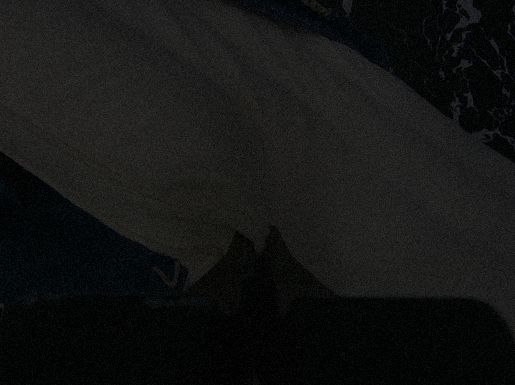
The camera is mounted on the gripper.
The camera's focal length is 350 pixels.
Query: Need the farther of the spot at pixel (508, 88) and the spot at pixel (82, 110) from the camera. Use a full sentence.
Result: Between the spot at pixel (508, 88) and the spot at pixel (82, 110), the more distant from the lens is the spot at pixel (508, 88).
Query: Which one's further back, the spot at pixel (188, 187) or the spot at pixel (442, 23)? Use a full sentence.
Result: From the camera's viewpoint, the farther of the spot at pixel (188, 187) and the spot at pixel (442, 23) is the spot at pixel (442, 23).
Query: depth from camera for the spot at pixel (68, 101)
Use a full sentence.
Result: Measured from the camera, the spot at pixel (68, 101) is 0.147m away.
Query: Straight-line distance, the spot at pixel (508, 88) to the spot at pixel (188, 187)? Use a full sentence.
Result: Between the spot at pixel (508, 88) and the spot at pixel (188, 187), the distance is 0.360m.
